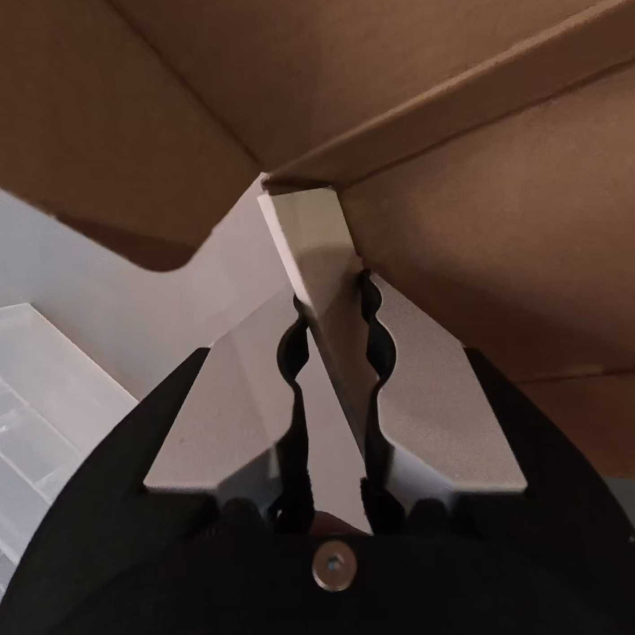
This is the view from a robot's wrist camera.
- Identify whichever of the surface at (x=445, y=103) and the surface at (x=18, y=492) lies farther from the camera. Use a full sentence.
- Of the two, the surface at (x=445, y=103) and the surface at (x=18, y=492), the farther is the surface at (x=18, y=492).
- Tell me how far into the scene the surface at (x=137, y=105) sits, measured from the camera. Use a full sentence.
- The camera sees the surface at (x=137, y=105) at a depth of 0.068m.
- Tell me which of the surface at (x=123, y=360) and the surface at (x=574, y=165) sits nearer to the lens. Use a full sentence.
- Of the two, the surface at (x=123, y=360) and the surface at (x=574, y=165), the one nearest the camera is the surface at (x=574, y=165).
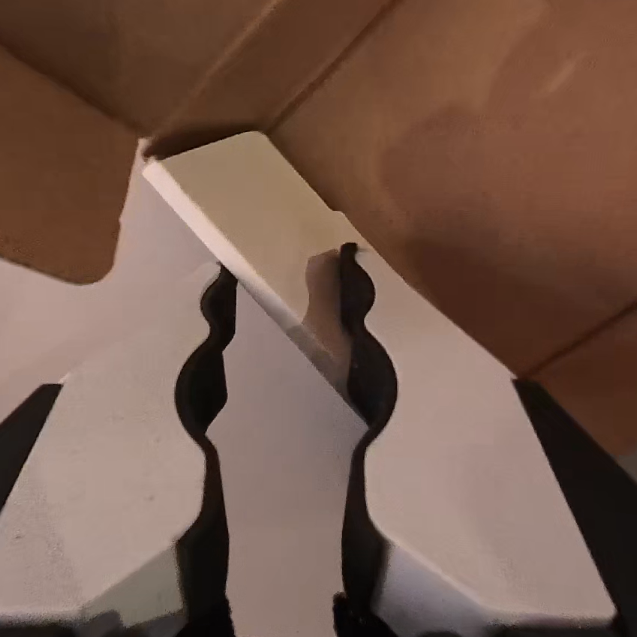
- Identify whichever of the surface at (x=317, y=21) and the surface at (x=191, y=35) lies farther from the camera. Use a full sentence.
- Of the two, the surface at (x=317, y=21) and the surface at (x=191, y=35), the farther is the surface at (x=317, y=21).
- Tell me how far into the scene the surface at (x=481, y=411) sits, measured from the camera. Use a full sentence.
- The camera sees the surface at (x=481, y=411) at a depth of 0.089m.
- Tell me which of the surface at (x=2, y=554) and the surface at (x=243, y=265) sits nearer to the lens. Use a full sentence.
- Of the two, the surface at (x=2, y=554) and the surface at (x=243, y=265), the one nearest the camera is the surface at (x=2, y=554).
